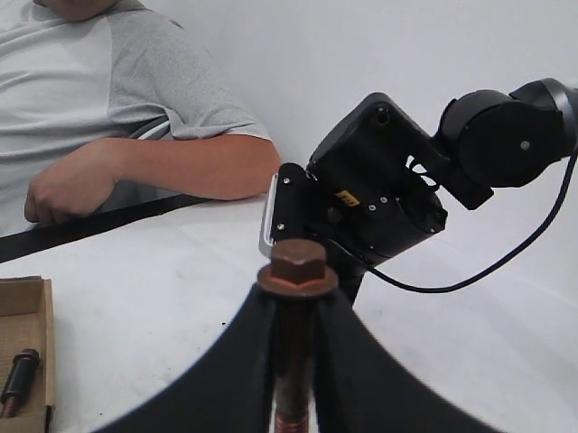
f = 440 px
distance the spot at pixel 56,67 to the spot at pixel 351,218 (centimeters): 60.0
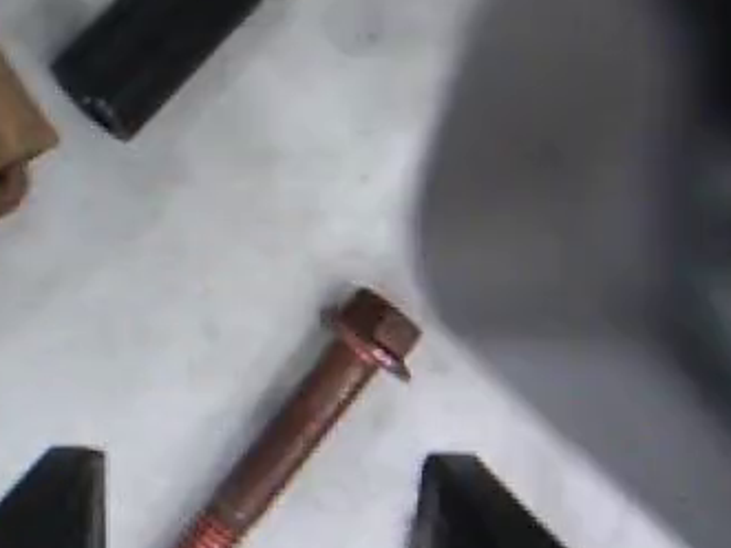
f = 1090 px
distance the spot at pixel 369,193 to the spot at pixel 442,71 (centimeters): 2.8
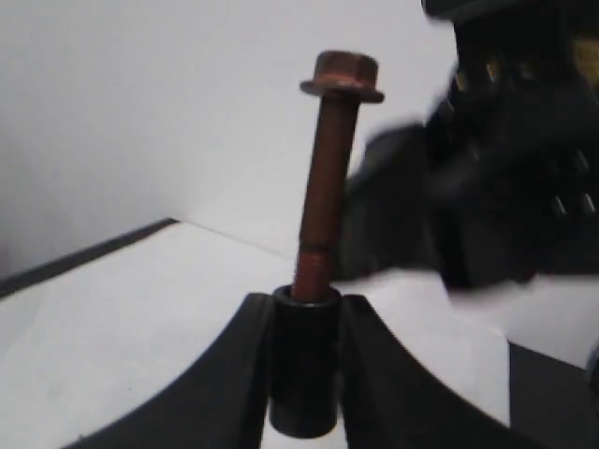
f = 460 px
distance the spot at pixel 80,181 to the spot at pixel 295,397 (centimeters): 76.0
